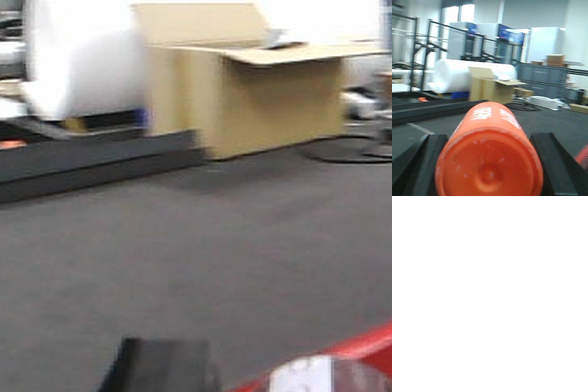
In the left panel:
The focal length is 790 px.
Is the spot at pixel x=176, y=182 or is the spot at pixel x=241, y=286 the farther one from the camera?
the spot at pixel x=176, y=182
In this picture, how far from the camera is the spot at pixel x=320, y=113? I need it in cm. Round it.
roughly 182 cm
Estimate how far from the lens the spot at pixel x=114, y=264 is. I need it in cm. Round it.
roughly 113 cm
